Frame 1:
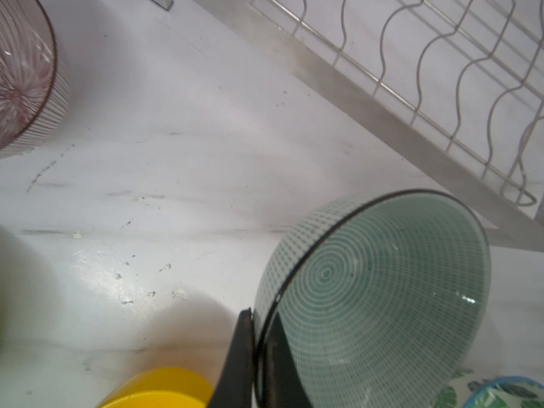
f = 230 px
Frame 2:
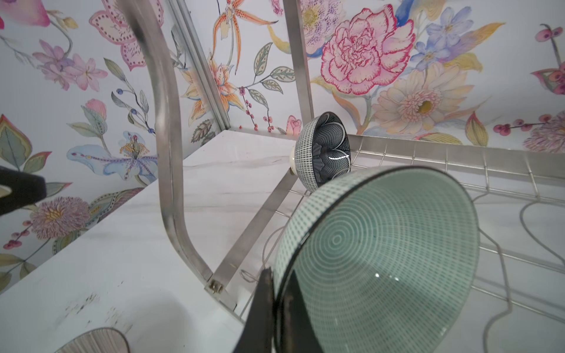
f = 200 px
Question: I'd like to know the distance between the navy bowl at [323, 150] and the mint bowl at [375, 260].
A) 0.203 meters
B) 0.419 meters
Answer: A)

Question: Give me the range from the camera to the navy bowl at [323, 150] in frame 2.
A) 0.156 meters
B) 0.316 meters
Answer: B)

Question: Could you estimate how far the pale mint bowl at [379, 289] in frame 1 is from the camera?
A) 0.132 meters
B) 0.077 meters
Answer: A)

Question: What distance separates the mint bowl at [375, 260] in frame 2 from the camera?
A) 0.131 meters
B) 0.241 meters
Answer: A)

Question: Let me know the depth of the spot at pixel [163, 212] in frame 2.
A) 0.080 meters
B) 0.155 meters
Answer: B)

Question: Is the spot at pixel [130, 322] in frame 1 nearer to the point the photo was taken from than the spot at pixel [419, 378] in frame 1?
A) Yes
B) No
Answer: B)

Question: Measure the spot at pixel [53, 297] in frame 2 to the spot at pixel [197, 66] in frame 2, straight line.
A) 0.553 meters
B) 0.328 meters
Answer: A)

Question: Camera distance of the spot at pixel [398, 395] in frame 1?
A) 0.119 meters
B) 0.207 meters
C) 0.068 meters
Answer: A)

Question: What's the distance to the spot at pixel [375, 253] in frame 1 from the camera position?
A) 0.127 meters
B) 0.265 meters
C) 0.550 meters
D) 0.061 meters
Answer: A)

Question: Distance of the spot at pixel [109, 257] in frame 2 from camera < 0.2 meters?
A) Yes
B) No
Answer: B)

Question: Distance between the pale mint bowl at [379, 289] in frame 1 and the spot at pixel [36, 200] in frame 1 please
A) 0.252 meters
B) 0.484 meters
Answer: A)

